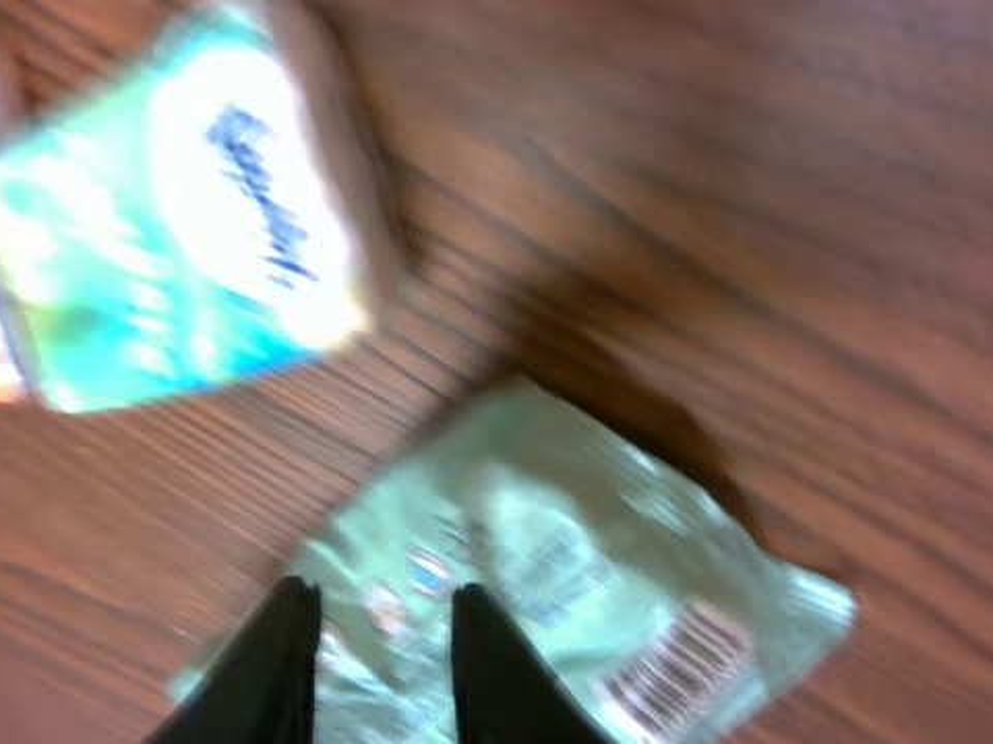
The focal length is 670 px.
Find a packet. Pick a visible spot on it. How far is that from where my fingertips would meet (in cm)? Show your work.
Where the fingertips would meet: at (397, 615), depth ≈ 9.5 cm
Packet: at (675, 623), depth ≈ 11.5 cm
Forward = object depth - fingertip depth = 11.5 - 9.5 = 2.0 cm
Right of the fingertips ≈ 4.8 cm
Down from the fingertips ≈ 0.9 cm
Total distance = √(forward² + right² + down²) = √(2.0² + 4.8² + 0.9²) = 5.3 cm
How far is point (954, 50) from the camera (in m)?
0.090
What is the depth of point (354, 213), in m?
0.103
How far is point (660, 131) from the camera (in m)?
0.105
